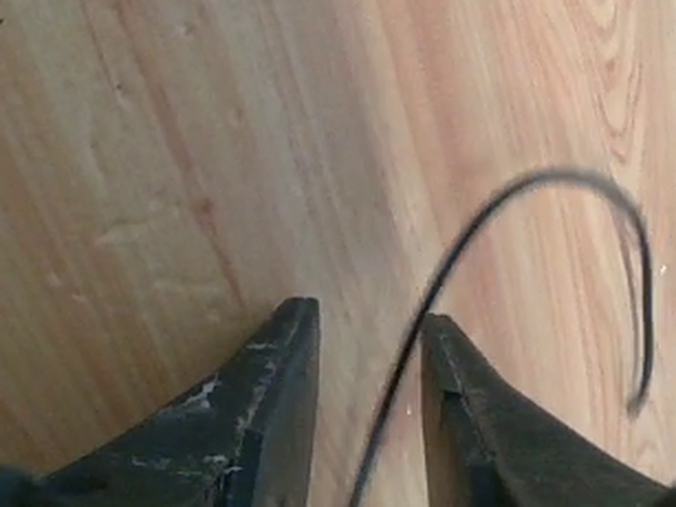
camera depth of the surface at [307, 137]: 15 centimetres
camera depth of the surface at [670, 175]: 25 centimetres
camera depth of the surface at [355, 89]: 15 centimetres
camera depth of the surface at [655, 243]: 25 centimetres
camera depth of the surface at [582, 367]: 23 centimetres
camera depth of the surface at [18, 102]: 11 centimetres
Euclidean the surface at [355, 89]–the surface at [91, 428]: 7 centimetres
the surface at [91, 428] camera range: 13 centimetres
